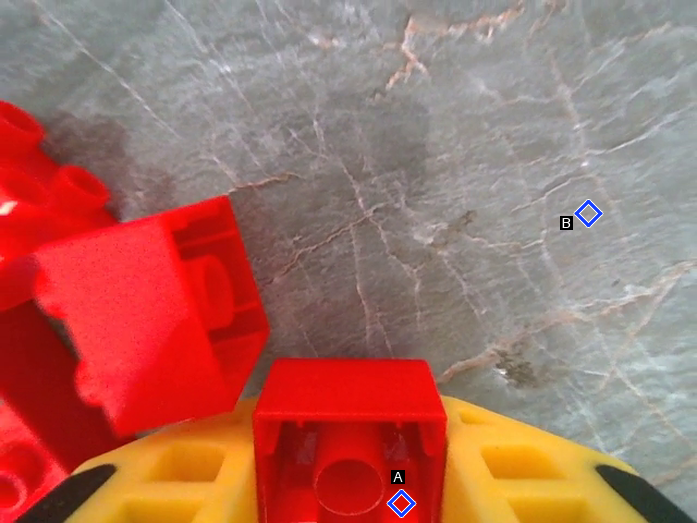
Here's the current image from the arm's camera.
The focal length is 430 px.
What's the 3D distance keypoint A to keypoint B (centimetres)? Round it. 7
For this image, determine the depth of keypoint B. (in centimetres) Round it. 9
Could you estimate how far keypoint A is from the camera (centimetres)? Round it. 8
